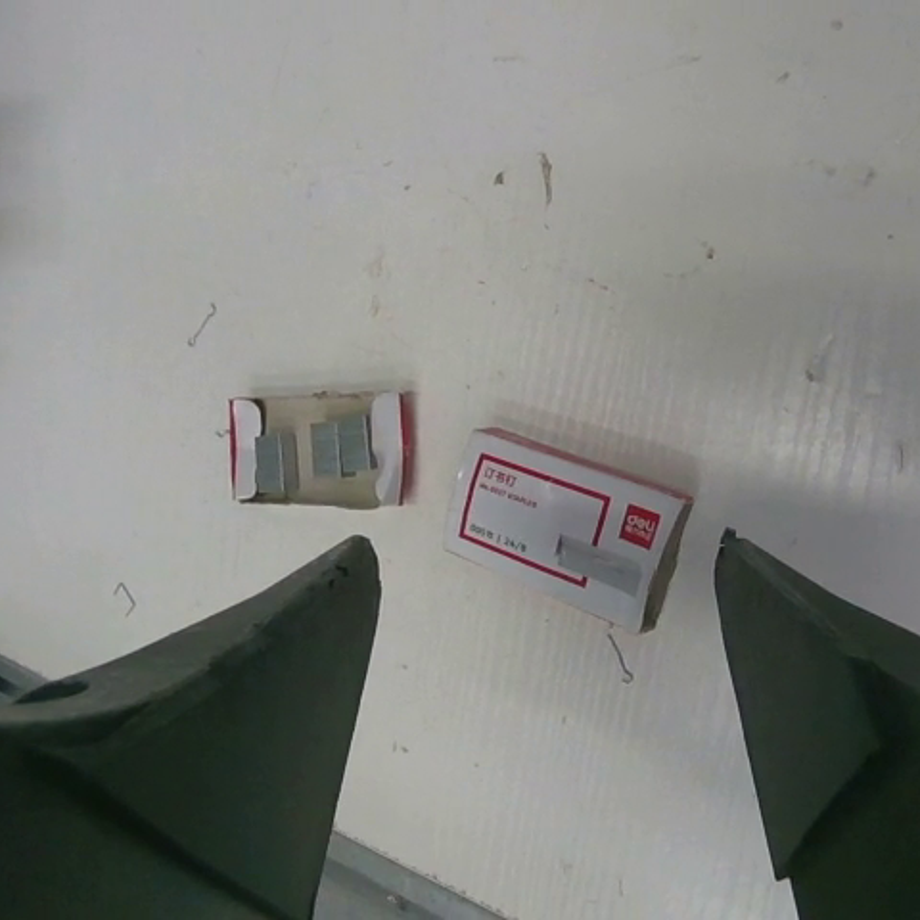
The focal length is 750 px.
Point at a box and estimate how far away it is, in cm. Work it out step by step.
Location: (575, 528)
Opposite edges: (455, 492), (673, 567)
Size in the image = √((673 − 455)² + (567 − 492)²) = 231 px
True size ≈ 6.8 cm
Depth = focal length × true size ÷ size in the image = 750 × 6.8 ÷ 231 = 22.1 cm
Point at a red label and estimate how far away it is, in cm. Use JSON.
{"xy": [639, 526], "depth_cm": 20.0}
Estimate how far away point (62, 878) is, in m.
0.059
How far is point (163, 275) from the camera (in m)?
0.300
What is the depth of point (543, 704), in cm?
23.0
